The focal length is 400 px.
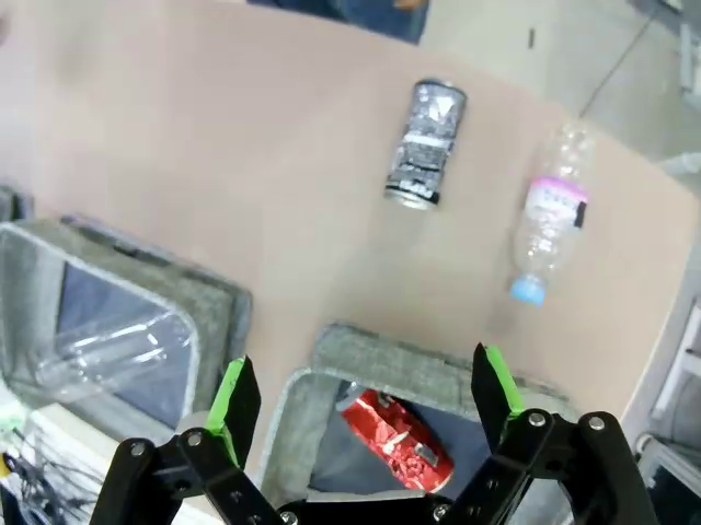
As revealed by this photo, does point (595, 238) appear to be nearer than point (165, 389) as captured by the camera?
Yes

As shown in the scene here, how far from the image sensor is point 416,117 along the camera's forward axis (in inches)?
12.84

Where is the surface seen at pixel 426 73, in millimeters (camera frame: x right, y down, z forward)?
(75, -195, 360)

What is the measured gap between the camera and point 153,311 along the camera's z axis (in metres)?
0.40

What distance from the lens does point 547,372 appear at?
1.211ft

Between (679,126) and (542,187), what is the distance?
4.686 ft

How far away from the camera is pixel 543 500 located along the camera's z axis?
12.71 inches

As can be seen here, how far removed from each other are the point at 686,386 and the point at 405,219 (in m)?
1.59

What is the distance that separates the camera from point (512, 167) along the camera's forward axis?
0.36m

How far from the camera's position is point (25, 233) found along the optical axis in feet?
0.97

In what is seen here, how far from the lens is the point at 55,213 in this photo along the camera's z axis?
416 mm

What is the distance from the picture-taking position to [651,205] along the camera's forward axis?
1.129 feet

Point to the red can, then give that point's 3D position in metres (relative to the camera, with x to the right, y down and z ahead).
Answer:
(394, 442), at (0.039, 0.155, 0.335)

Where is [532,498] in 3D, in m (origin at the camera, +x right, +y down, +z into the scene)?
(0.189, 0.237, 0.337)

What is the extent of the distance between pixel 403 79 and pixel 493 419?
0.34 metres

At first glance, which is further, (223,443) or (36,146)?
(36,146)

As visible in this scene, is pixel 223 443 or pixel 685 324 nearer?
pixel 223 443

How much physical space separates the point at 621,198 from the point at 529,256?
5.48 inches
